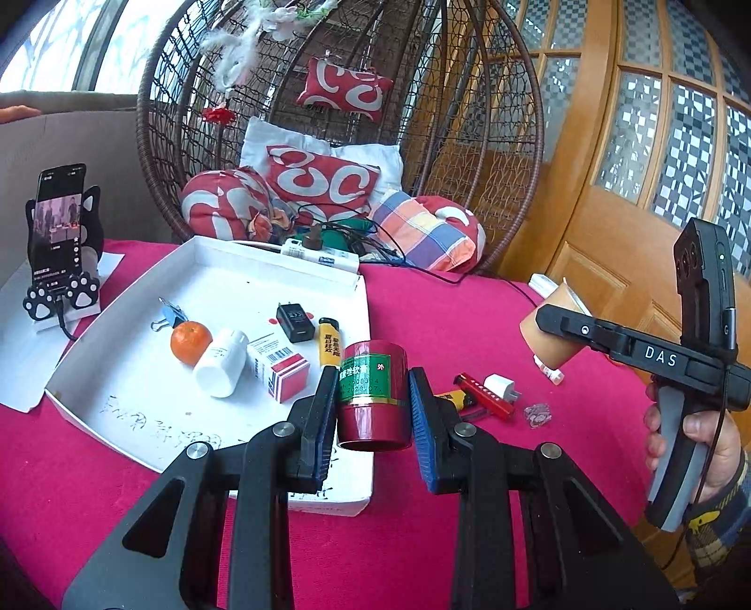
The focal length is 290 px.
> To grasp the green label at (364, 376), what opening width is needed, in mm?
Probably around 20 mm.
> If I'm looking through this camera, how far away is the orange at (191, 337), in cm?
The orange at (191, 337) sits about 21.5 cm away.
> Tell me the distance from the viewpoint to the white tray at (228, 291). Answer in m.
It's roughly 0.334 m from the lens.
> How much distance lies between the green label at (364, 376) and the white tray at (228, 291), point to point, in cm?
About 29.4 cm.
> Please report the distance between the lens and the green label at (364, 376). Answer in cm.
I'd estimate 10.4 cm.
